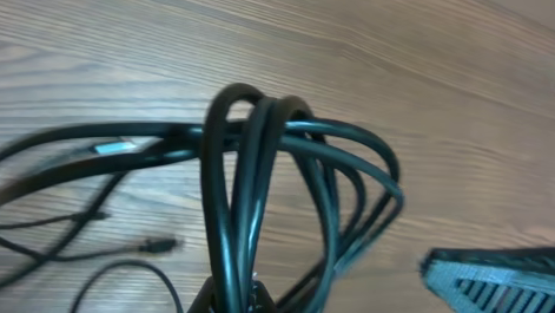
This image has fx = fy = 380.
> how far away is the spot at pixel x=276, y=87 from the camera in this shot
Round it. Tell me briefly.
19 inches from the camera.
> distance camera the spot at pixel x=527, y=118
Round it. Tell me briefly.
28 inches.
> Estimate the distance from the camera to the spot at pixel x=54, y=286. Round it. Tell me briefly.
13 inches from the camera.
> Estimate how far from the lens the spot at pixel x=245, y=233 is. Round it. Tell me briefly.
Close to 3 inches.
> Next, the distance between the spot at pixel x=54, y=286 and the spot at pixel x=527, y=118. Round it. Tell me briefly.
My estimate is 31 inches.
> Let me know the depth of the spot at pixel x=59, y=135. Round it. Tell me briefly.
Somewhere near 13 inches.
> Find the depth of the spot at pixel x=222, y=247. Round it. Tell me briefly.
I'd estimate 3 inches.
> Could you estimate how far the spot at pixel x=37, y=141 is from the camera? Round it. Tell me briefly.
13 inches.
